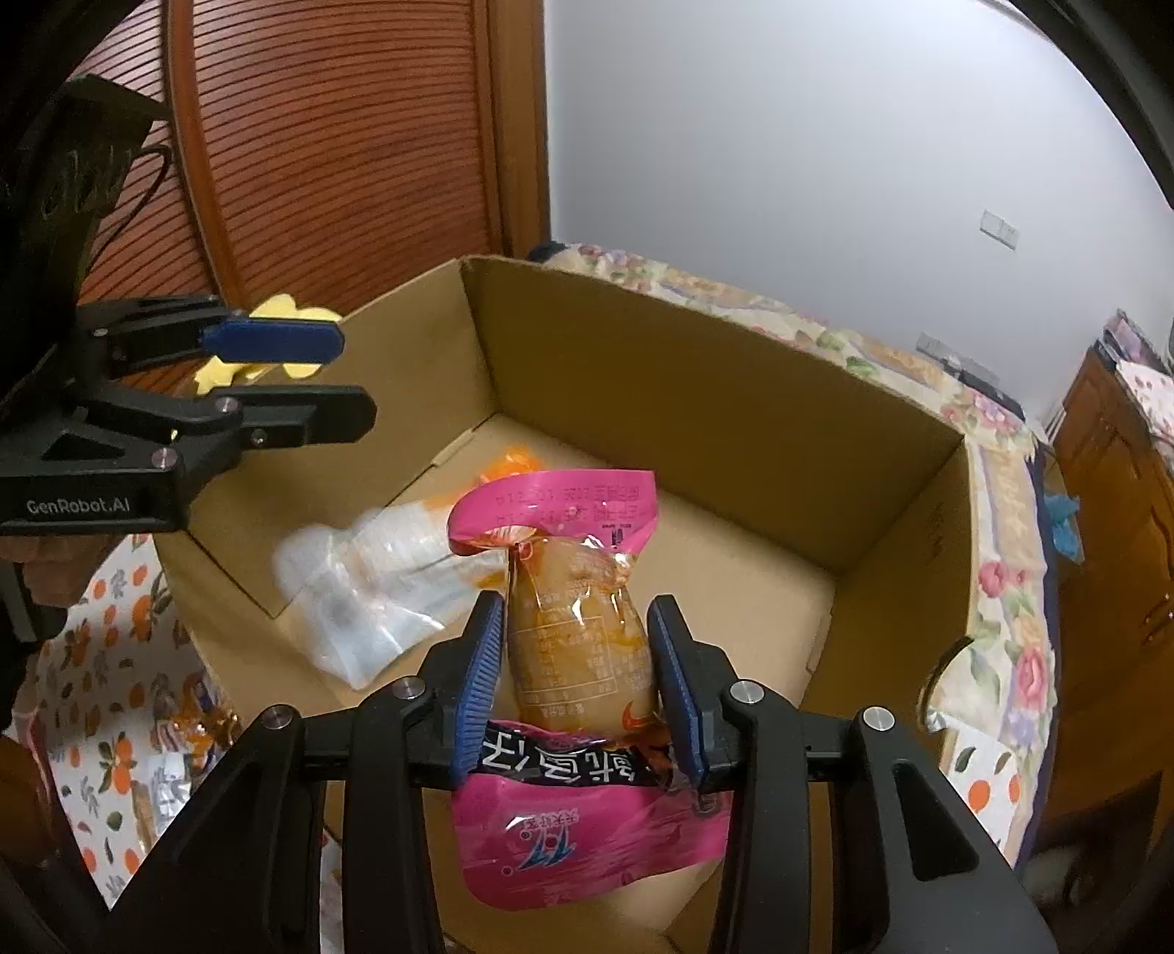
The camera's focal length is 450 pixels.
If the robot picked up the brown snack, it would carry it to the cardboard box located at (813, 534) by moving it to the right in the frame.
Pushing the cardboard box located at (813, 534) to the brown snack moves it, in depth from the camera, closer
